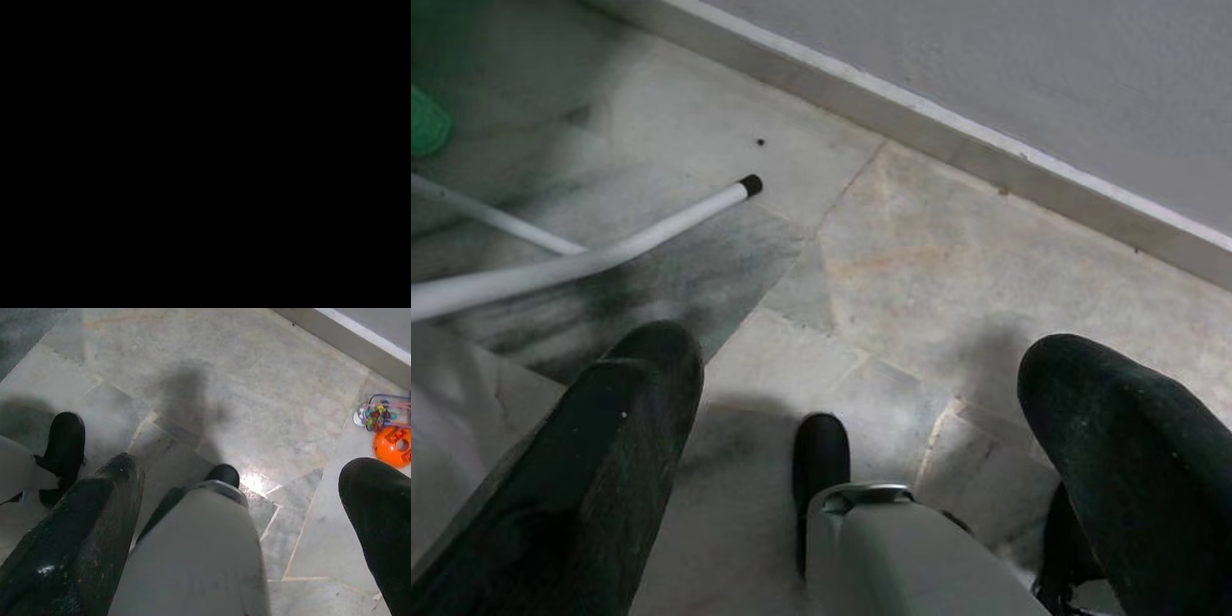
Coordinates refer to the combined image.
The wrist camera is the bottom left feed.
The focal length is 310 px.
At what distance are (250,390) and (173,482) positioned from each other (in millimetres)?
243

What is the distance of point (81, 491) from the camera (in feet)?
0.236

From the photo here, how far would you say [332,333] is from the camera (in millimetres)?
566

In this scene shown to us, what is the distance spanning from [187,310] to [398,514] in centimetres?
63.6

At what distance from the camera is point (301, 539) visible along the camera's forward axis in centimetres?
62.3

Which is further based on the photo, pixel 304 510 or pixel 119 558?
pixel 304 510

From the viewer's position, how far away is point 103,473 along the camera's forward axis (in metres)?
0.081

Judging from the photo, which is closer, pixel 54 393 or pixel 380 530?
pixel 380 530

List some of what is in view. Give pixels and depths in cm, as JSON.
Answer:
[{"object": "colourful toy", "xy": [403, 424], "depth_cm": 58.0}]

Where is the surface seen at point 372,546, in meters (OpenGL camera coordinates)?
(0.045, -0.023, -0.083)

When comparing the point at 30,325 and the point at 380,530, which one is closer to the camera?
the point at 380,530

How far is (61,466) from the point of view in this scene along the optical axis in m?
0.592

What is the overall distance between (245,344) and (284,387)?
116 millimetres

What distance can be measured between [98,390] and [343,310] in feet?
1.578

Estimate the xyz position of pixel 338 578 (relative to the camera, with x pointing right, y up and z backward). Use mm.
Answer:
(264, -234, -621)

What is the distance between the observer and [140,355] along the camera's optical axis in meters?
0.627

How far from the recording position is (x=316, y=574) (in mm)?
624

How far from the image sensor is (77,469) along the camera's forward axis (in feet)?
2.049
